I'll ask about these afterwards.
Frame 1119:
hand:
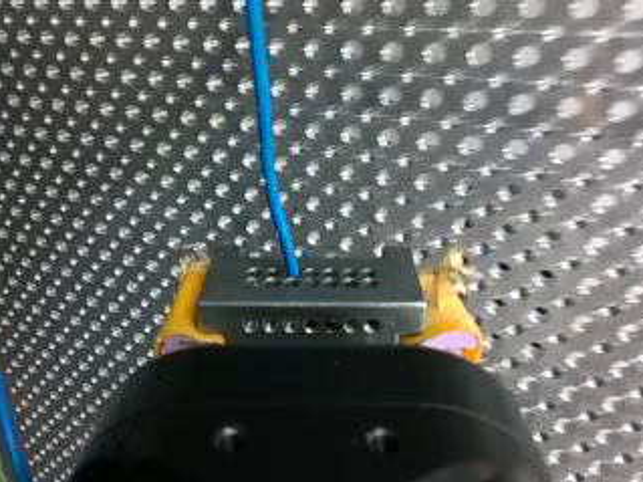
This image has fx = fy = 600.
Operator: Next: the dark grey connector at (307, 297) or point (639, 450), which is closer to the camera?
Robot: The dark grey connector at (307, 297)
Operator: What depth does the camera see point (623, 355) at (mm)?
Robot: 289 mm
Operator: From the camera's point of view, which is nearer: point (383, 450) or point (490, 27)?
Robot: Point (383, 450)
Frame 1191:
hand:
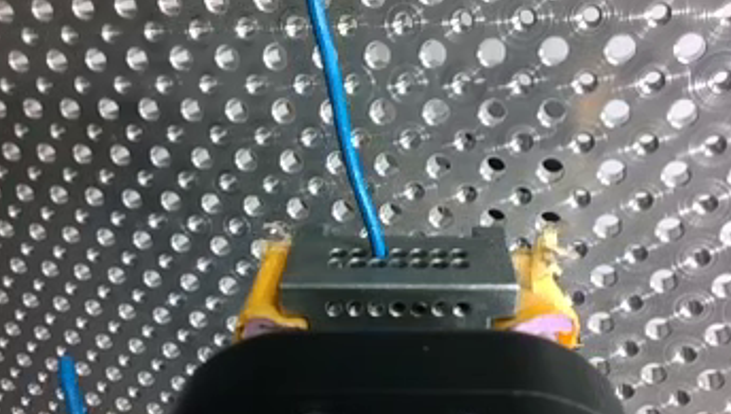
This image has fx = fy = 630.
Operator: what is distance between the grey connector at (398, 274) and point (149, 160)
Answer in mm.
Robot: 191 mm
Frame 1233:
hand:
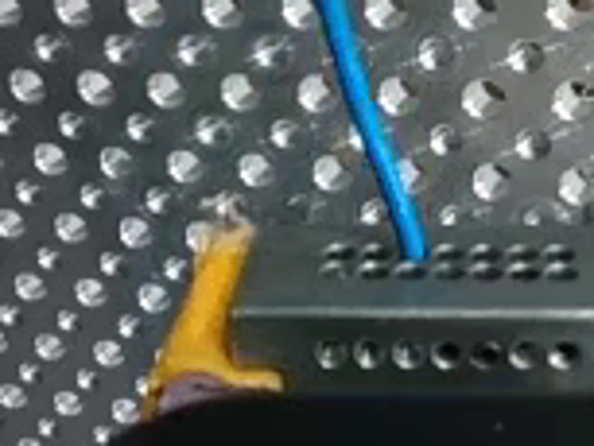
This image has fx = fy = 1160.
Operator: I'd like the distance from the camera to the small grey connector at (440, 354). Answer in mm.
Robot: 115 mm
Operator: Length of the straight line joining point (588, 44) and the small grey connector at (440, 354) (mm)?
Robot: 132 mm
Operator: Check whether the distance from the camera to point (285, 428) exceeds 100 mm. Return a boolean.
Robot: False
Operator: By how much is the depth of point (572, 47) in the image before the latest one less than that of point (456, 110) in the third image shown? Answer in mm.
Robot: 47 mm
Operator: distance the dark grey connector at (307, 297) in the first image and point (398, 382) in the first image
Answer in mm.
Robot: 36 mm
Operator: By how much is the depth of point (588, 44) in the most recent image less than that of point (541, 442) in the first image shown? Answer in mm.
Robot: 94 mm
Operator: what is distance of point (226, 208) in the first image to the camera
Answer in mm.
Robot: 357 mm
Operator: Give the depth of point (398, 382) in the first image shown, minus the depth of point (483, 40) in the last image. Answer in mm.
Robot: -158 mm
